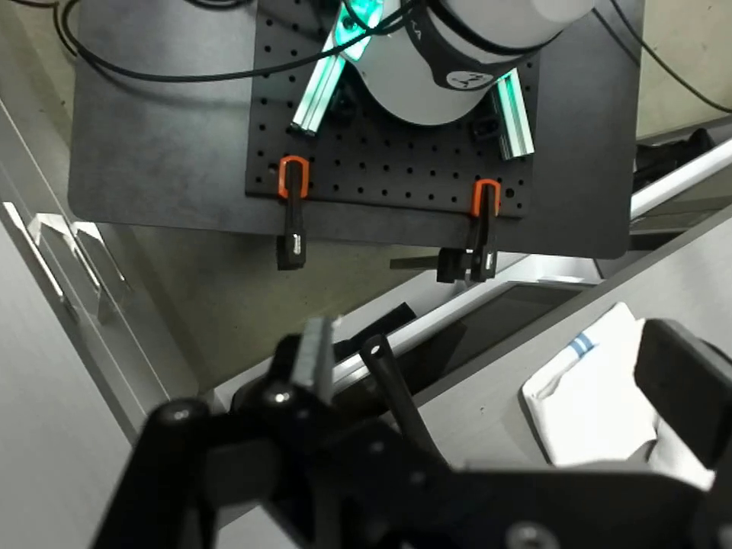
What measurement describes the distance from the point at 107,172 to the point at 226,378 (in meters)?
1.069

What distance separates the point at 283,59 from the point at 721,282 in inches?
24.50

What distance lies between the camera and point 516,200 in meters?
0.615

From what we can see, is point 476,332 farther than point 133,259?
No

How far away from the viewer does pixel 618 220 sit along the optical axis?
658mm

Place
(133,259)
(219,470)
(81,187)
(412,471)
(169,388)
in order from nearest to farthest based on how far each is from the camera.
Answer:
(412,471), (219,470), (81,187), (169,388), (133,259)

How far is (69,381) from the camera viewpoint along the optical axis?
0.546 meters

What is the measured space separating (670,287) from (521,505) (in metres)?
0.741

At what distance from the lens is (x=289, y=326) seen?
5.112 ft

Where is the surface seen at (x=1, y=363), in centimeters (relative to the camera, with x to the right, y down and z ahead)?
(-34.2, 8.3, 53.3)

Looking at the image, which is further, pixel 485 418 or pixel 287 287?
pixel 287 287

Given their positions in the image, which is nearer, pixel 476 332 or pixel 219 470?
pixel 219 470

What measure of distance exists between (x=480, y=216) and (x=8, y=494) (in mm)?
536

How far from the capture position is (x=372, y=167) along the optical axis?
57.9cm

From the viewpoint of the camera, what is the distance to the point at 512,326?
83.2cm

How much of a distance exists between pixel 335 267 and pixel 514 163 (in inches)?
39.54

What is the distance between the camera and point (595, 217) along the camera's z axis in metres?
0.651

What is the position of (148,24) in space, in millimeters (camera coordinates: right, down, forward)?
(-206, -238, 537)

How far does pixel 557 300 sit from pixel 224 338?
970mm

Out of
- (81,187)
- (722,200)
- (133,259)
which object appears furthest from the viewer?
(133,259)

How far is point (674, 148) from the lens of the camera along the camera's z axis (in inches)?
56.79

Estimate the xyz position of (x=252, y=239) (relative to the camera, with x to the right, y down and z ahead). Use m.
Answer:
(-0.308, -0.094, 1.531)

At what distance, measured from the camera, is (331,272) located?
1.578 metres
